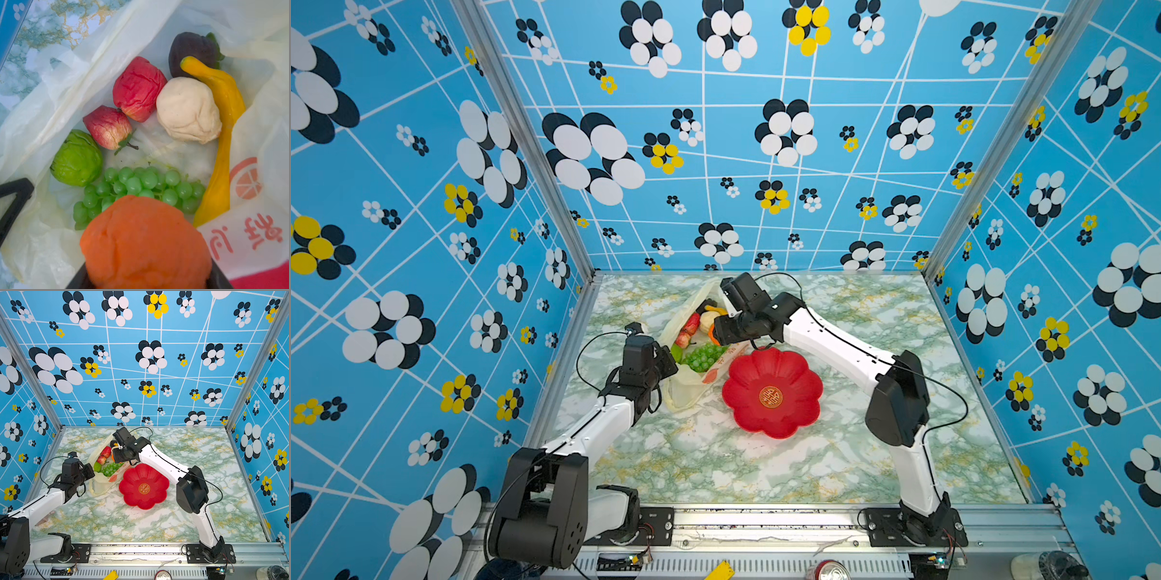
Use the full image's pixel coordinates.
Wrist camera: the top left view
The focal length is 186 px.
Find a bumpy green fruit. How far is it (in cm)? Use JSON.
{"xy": [77, 158], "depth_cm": 23.3}
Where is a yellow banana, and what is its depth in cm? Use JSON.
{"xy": [221, 144], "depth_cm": 21.4}
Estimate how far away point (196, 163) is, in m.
0.249
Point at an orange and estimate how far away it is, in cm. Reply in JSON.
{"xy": [146, 253], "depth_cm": 7.6}
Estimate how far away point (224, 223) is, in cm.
16.2
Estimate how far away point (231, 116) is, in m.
0.207
